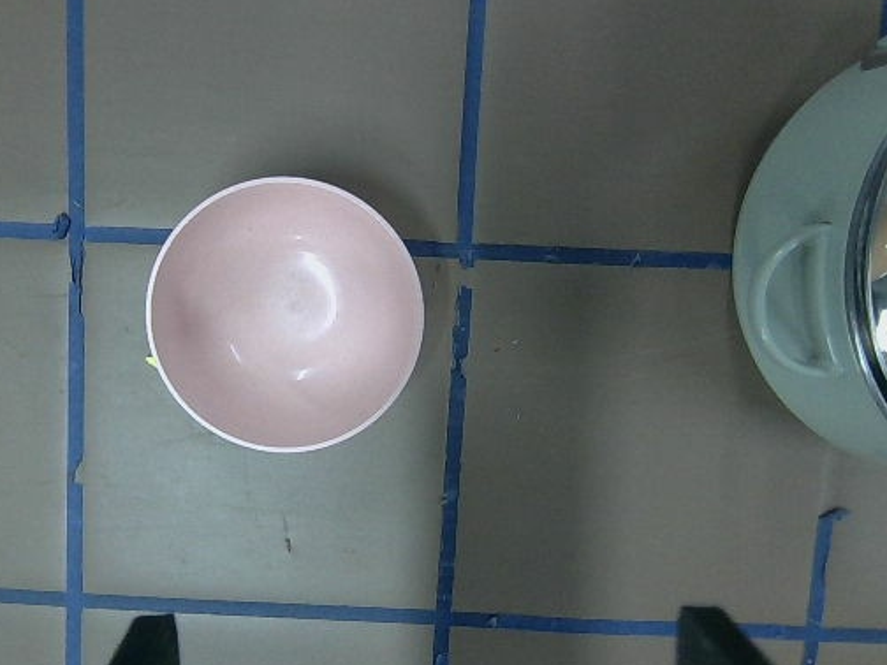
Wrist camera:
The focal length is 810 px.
I'm curious how wide the empty pink bowl is. 5.9in
In this picture, how far from the camera is the empty pink bowl? 19.7in
